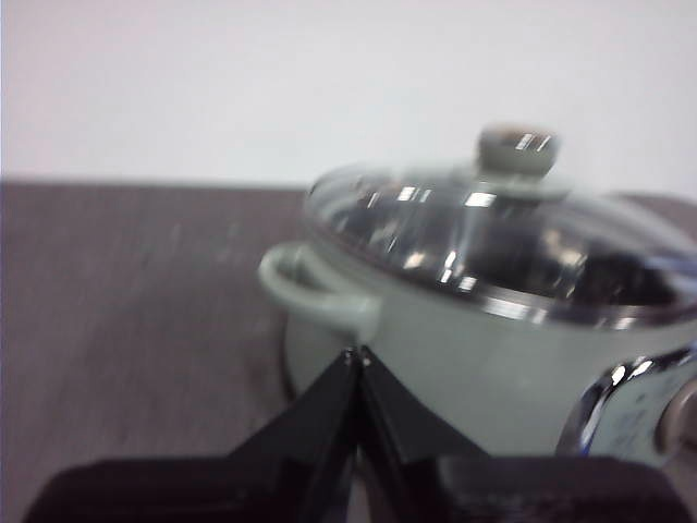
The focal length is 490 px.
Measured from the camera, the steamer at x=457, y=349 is 22 centimeters away.
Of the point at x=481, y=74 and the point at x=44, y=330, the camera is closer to the point at x=44, y=330.
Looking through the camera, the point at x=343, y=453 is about 10 centimeters away.
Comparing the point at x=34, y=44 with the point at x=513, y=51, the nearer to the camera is the point at x=34, y=44.
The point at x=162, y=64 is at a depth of 68 centimeters.
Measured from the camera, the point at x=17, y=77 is 63 centimeters away.
